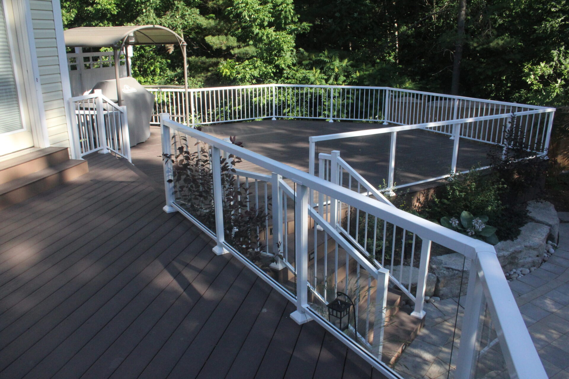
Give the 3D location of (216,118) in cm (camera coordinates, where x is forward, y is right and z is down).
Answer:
(1145, -171, -179)

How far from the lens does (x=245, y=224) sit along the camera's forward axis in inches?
144

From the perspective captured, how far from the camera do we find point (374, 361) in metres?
2.16

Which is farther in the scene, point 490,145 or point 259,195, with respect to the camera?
point 490,145

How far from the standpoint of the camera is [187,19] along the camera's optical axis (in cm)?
1609

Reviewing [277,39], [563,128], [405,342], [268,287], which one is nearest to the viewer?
[268,287]

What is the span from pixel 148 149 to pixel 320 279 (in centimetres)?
577

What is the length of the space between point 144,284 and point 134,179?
2435mm

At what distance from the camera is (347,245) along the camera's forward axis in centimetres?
337

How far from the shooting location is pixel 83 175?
533 cm

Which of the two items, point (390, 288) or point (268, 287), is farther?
point (390, 288)

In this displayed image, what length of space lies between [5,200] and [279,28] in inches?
508

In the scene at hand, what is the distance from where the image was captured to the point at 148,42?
1083cm

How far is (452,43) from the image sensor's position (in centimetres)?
1506

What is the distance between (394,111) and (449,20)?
25.5ft

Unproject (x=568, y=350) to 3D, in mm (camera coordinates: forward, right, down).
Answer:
(4539, 2832, 1601)

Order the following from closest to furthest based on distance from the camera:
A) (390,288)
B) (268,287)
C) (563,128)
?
(268,287) → (390,288) → (563,128)

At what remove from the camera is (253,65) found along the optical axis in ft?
50.0

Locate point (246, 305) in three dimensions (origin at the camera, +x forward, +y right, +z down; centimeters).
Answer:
(280, -23, 71)

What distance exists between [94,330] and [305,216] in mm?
1353

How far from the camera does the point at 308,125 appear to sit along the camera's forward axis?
10508 millimetres

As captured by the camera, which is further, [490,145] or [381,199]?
[490,145]

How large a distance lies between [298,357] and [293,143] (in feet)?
21.8
